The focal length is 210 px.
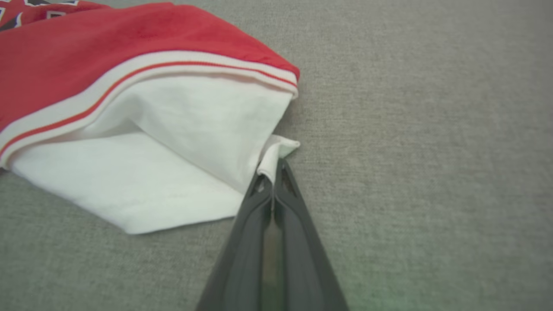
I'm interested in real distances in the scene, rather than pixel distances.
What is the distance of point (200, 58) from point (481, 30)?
206mm

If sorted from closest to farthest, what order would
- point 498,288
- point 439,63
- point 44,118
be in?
point 498,288 < point 44,118 < point 439,63

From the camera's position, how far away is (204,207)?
0.09m

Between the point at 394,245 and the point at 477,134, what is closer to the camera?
the point at 394,245

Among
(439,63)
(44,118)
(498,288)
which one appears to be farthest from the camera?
(439,63)

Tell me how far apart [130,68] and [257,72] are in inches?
2.29

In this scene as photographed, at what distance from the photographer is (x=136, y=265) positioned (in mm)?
80

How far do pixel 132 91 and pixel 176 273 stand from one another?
77 mm

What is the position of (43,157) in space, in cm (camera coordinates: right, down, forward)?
(-10.9, 0.2, 9.3)

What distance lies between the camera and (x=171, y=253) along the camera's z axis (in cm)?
8.2

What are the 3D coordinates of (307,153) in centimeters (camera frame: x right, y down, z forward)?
(1.5, 0.0, 10.0)

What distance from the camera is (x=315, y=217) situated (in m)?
0.09

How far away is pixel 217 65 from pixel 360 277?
0.336ft

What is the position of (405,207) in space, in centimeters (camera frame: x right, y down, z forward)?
(5.2, 2.2, 8.5)

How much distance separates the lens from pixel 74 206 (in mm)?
92

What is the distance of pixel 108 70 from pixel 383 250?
145mm

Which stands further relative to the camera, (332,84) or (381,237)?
(332,84)

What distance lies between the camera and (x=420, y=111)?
0.356 ft

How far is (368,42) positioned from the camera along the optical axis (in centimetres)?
14.3

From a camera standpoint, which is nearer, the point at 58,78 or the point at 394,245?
the point at 394,245

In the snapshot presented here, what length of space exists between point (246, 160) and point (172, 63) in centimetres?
5.4

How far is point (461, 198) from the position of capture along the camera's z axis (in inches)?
3.36

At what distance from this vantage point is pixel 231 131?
0.09m
